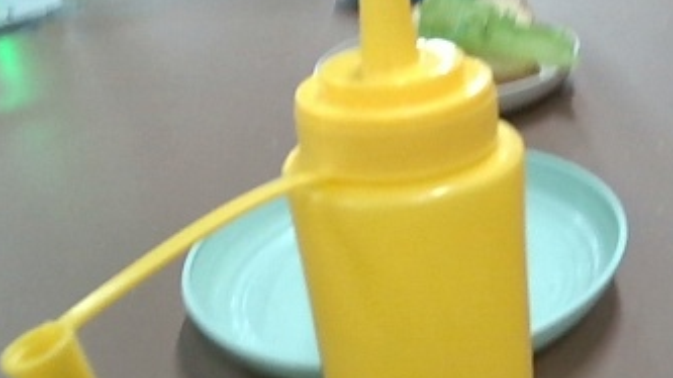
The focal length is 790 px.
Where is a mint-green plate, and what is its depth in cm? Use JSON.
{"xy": [241, 275], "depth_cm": 36.4}
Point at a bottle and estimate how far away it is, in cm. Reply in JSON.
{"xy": [413, 243], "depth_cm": 13.6}
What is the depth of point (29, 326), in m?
0.371
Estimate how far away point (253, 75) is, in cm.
68.4
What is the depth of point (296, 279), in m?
0.364
